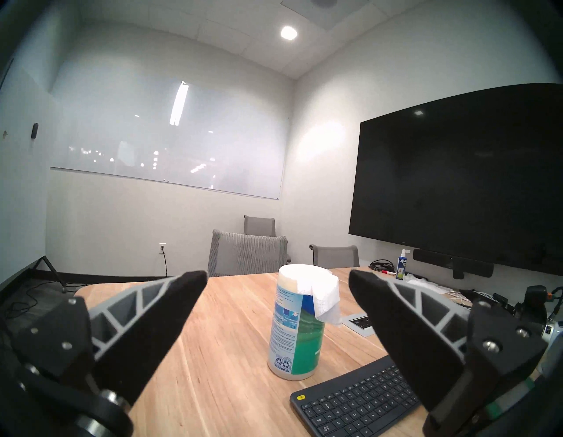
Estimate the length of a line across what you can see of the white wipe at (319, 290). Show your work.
True size ~ 12.9 cm
Edge pixels: (291, 264), (339, 309)
Size in the image = sqrt((339 - 291)**2 + (309 - 264)**2) = 66 px
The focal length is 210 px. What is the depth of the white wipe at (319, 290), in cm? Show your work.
Distance from the camera = focal length * true size / size in the image = 210 * 12.9 / 66 = 41.0 cm
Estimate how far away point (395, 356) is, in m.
0.07
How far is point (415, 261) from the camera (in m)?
1.39
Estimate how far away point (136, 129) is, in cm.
213.6
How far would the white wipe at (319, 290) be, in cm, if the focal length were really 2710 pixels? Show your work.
Distance from the camera = focal length * true size / size in the image = 2710 * 12.9 / 66 = 529.7 cm
